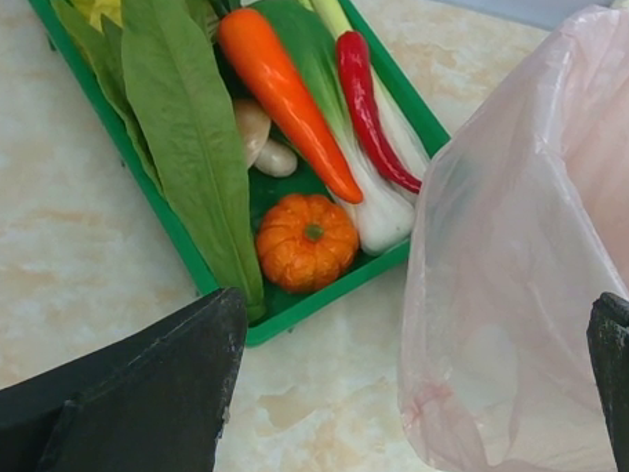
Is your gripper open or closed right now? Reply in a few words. It is open.
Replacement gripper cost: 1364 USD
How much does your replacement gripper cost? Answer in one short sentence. The replacement gripper costs 1364 USD.
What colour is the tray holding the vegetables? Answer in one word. Green
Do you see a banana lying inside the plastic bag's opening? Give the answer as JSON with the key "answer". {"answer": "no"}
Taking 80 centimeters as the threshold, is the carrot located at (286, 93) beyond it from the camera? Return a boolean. False
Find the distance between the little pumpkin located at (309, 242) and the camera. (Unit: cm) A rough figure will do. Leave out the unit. 45
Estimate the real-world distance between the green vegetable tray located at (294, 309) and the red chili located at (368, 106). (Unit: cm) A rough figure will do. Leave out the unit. 18
